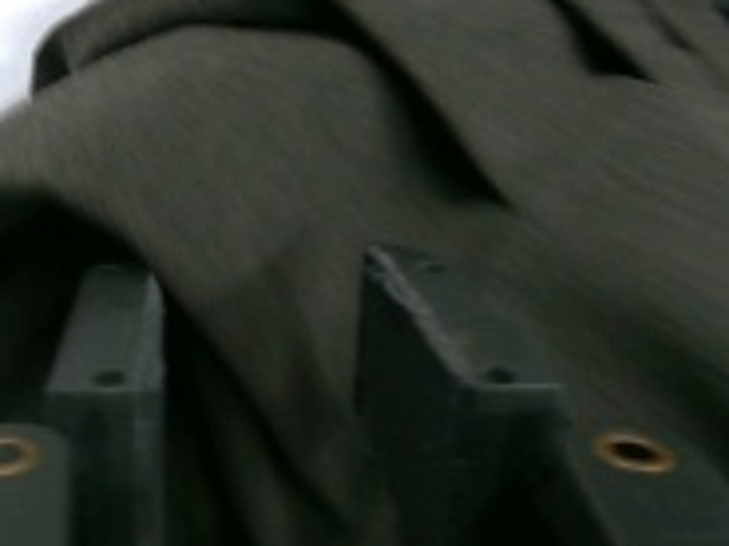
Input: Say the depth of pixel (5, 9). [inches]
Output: about 7.9in
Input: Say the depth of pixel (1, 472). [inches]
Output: about 2.5in
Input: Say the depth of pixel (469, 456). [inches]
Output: about 3.2in
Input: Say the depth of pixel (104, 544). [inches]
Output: about 3.1in
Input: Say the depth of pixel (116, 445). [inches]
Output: about 3.0in
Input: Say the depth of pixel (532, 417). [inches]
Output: about 3.1in
